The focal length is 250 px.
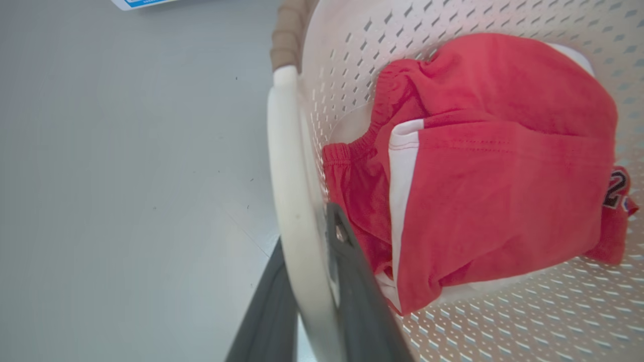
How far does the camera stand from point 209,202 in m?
0.289

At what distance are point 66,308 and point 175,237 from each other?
6.33 inches

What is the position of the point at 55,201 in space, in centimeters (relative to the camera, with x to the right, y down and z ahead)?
(-31.3, 1.1, 27.7)

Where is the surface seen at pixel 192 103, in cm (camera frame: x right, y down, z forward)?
(-15.0, -10.3, 28.5)

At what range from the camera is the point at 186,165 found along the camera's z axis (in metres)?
0.286

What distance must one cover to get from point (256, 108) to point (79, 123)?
209 mm

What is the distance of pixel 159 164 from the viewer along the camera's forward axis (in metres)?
0.284

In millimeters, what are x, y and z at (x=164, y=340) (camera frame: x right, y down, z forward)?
(-187, 178, 287)

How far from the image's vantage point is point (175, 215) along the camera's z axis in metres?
0.286

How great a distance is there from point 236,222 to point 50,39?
1.040 feet

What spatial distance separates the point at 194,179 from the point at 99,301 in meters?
0.185

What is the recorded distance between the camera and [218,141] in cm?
28.8

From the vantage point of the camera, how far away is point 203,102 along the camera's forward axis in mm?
286

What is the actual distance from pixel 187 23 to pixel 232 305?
1.115ft

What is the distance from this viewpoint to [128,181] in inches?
11.08

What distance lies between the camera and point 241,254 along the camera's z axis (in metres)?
0.292

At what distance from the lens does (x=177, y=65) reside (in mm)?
283

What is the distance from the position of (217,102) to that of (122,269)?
0.745 ft
